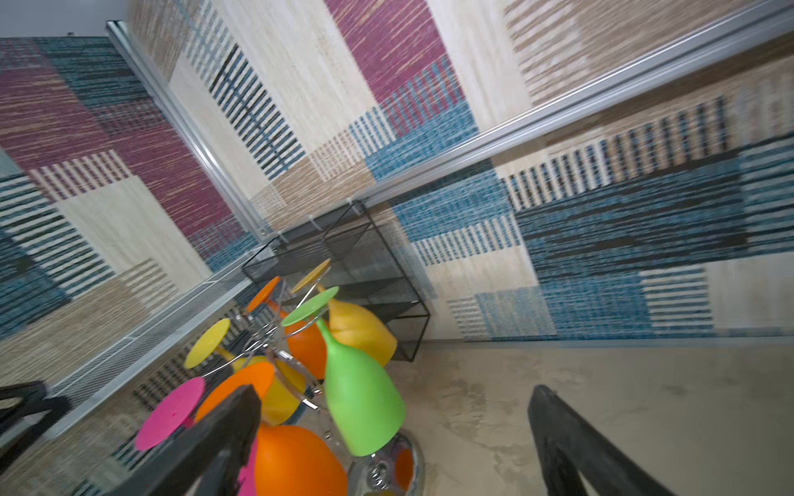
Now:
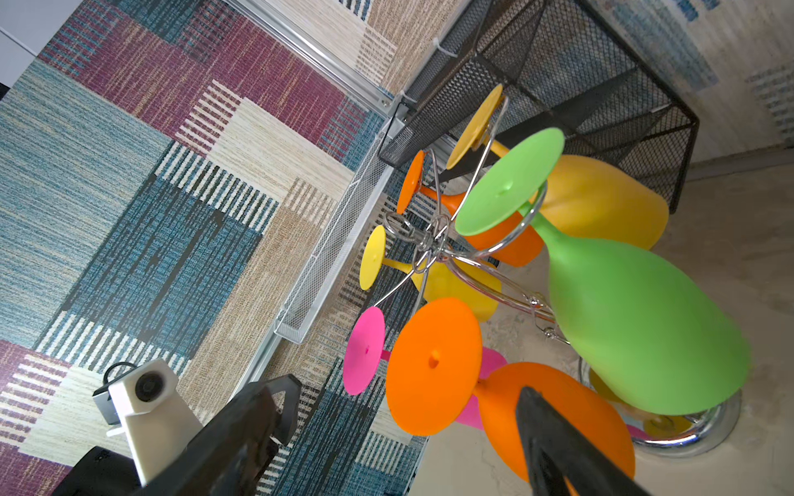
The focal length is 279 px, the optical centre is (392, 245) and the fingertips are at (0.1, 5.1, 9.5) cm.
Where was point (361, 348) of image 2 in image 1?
[169, 412]
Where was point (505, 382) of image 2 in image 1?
[279, 429]
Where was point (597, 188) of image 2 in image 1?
[366, 327]
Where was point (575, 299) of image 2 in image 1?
[335, 378]
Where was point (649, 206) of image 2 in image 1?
[386, 341]
